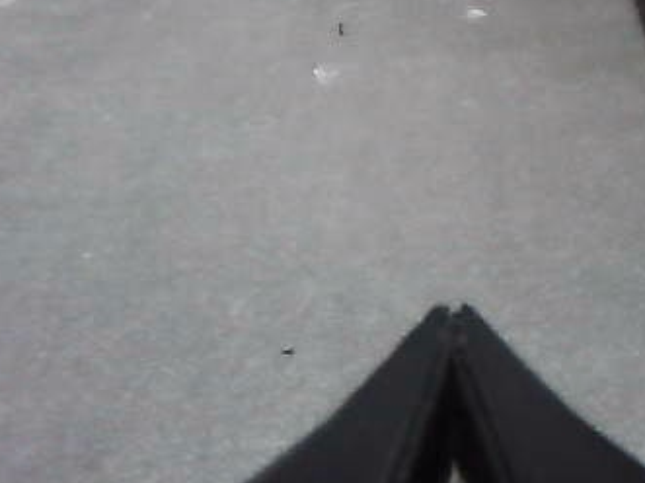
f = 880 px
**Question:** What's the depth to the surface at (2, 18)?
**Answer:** approximately 531 mm

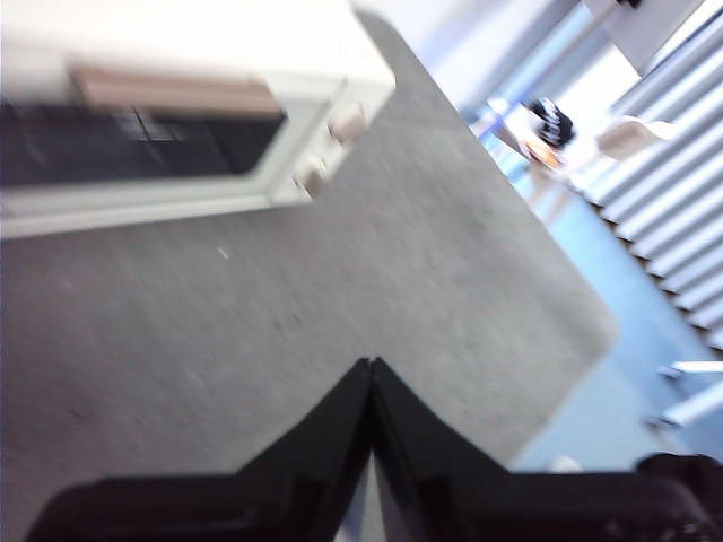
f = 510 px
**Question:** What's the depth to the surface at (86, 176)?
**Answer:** approximately 384 mm

